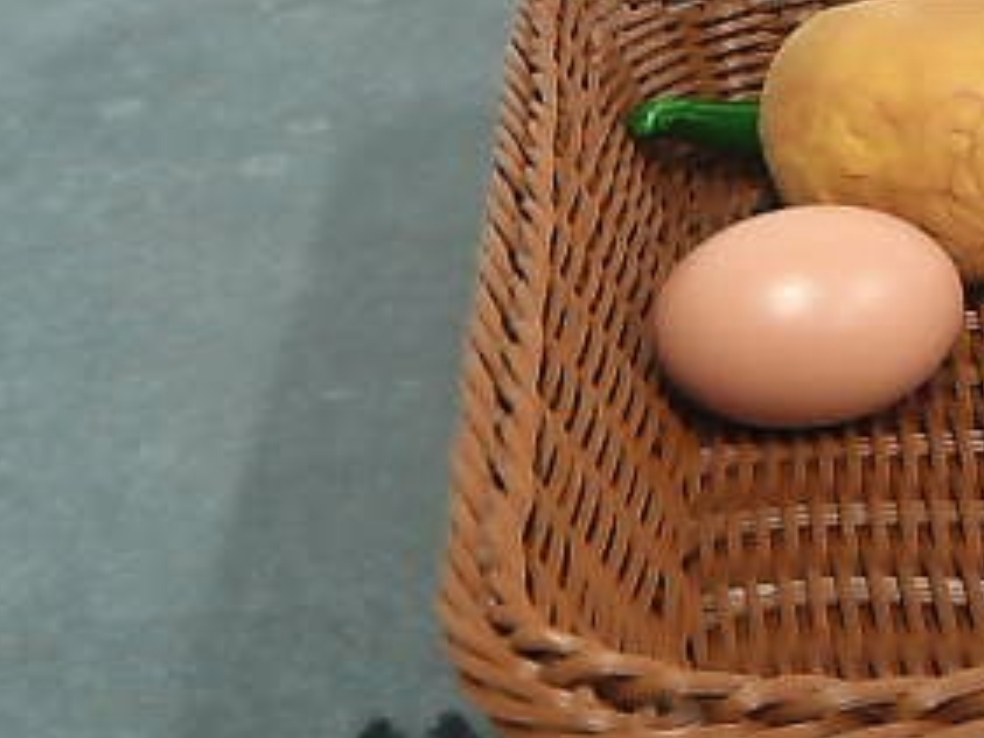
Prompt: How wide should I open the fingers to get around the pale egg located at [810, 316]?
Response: 6 cm

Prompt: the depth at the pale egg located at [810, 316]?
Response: 30 cm

